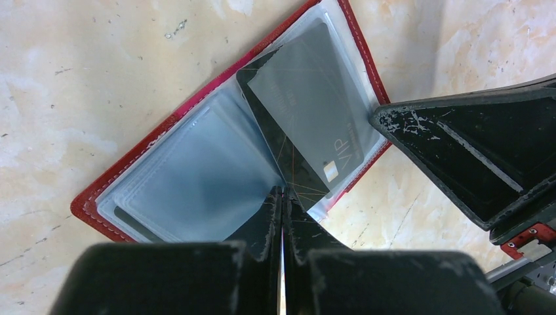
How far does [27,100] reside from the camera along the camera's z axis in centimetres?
10.3

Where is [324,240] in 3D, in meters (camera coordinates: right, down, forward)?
(0.012, 0.024, 0.081)

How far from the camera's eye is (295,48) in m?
0.138

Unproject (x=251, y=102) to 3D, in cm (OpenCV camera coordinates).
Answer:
(-1.5, -2.6, 13.4)

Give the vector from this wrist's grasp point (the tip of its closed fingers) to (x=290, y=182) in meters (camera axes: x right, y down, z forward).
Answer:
(0.004, -0.006, 0.005)

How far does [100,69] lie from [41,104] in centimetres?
2.4

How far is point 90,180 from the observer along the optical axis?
0.389ft

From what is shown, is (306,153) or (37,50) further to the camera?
(306,153)

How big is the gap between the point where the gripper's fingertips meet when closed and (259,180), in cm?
1.4

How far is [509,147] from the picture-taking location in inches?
4.97

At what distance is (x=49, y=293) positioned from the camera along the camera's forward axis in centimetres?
12.2

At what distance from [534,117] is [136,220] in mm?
177

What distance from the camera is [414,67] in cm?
18.4

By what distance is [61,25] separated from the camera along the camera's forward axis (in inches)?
4.00

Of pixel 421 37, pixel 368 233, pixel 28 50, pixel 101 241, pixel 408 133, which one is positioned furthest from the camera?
pixel 368 233

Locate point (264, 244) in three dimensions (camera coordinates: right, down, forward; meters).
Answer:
(-0.005, 0.024, 0.077)

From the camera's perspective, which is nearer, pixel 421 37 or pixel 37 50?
pixel 37 50

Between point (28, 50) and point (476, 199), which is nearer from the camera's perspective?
point (28, 50)

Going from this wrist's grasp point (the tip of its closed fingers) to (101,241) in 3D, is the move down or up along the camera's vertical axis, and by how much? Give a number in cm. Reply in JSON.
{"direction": "down", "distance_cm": 1.9}

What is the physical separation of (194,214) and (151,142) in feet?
0.128

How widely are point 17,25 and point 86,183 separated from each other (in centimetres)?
6.1

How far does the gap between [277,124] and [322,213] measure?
0.069 meters

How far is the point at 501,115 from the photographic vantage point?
0.125 m

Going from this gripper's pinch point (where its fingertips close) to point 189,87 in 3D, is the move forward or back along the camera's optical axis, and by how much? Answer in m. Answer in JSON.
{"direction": "back", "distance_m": 0.023}

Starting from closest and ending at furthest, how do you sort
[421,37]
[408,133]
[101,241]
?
1. [101,241]
2. [408,133]
3. [421,37]

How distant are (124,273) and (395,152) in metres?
0.192

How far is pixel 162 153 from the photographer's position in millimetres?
126
